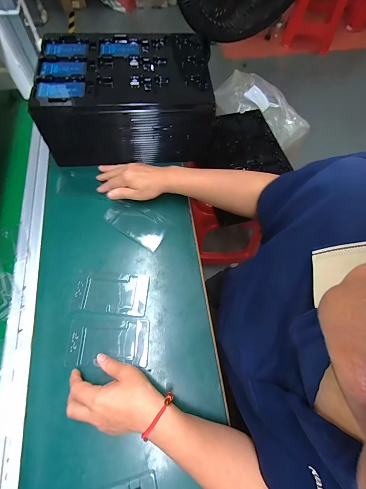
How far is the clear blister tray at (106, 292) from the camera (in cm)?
45.6
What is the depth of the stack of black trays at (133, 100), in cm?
55.3
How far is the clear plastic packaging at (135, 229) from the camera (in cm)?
51.5
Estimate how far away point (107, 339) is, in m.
0.409
